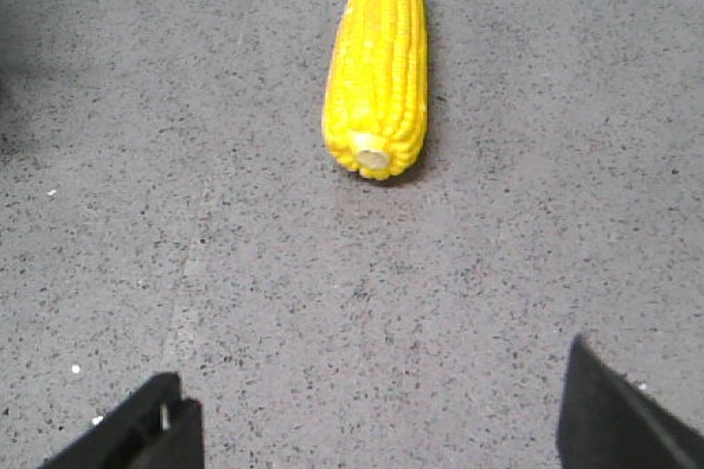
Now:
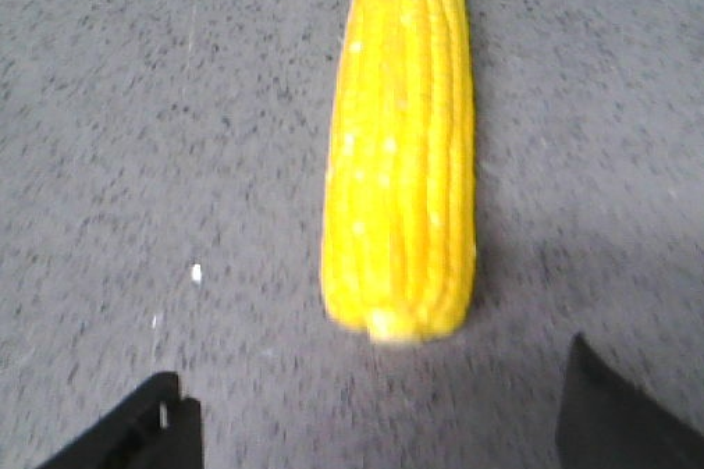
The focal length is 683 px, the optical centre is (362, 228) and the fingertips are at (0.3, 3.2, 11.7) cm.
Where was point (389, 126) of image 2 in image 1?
[369, 36]
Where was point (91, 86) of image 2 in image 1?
[170, 63]
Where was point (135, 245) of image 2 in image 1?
[194, 142]
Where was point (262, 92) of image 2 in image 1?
[287, 64]
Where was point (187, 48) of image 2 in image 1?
[237, 43]
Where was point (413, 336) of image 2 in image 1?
[383, 152]
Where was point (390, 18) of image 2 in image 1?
out of view
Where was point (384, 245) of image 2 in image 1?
[364, 88]
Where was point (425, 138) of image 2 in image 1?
[392, 43]
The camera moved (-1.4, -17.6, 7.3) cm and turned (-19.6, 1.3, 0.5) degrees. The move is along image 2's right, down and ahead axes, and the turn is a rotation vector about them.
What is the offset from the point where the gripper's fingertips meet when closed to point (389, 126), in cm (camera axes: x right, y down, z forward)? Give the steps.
Same point in image 1: (369, 36)
Lens distortion: small
Without the rotation = (369, 36) rotated by (19.6, -1.3, -0.5) degrees = (350, -256)
Parallax in y = -256 − 126 = -382 px
Pixels from centre = -256 − 228 = -484 px
Depth = (focal length × move down − pixels from centre × move ahead) / parallax = (683 × (-17.6) − (-484) × 7.3) / (-382) = (-12020.8 − (-3533.2)) / (-382) = -8487.6 / (-382) = 22.2 cm
Right of the camera = (x − centre x) × depth / focal length = (389 − 362) × 22.2 / 683 = 0.9 cm
Down from the camera = (y − centre y) × depth / focal length = (126 − 228) × 22.2 / 683 = -3.3 cm
Offset = (right, down, depth) − fingertips = (0.9, -3.3, 22.2) − (0.3, 3.2, 11.7) = (0.6, -6.5, 10.5) cm
Between the fingers? no
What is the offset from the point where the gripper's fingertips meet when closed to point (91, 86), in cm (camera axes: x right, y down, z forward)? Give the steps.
Same point in image 1: (170, 63)
Lens distortion: small
Without the rotation = (170, 63) rotated by (19.6, -1.3, -0.5) degrees = (118, -219)
Parallax in y = -219 − 86 = -305 px
Pixels from centre = -219 − 228 = -447 px
Depth = (focal length × move down − pixels from centre × move ahead) / parallax = (683 × (-17.6) − (-447) × 7.3) / (-305) = (-12020.8 − (-3263.1)) / (-305) = -8757.7 / (-305) = 28.7 cm
Right of the camera = (x − centre x) × depth / focal length = (91 − 362) × 28.7 / 683 = -11.4 cm
Down from the camera = (y − centre y) × depth / focal length = (86 − 228) × 28.7 / 683 = -6.0 cm
Offset = (right, down, depth) − fingertips = (-11.4, -6.0, 28.7) − (0.3, 3.2, 11.7) = (-11.7, -9.2, 17.0) cm
Between the fingers? no
